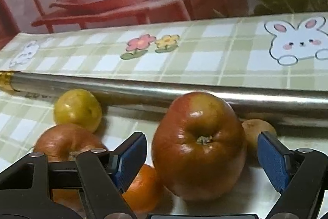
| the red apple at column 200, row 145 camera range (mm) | 157 |
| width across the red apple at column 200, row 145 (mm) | 59 |
